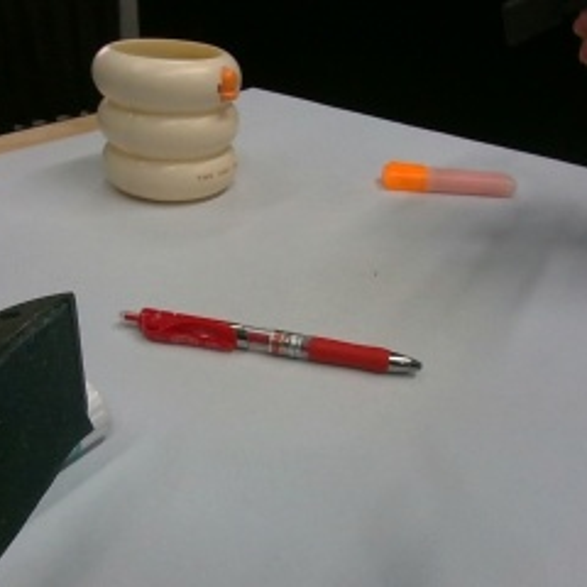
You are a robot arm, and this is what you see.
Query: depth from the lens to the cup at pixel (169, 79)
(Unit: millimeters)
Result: About 344 mm
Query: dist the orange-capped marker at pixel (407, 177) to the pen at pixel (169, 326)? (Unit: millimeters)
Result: About 274 mm
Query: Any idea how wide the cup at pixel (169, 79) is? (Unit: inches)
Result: About 3.8 in
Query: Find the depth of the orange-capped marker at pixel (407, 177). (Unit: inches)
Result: About 17.9 in
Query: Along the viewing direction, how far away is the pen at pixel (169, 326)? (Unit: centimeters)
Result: About 26.2 cm
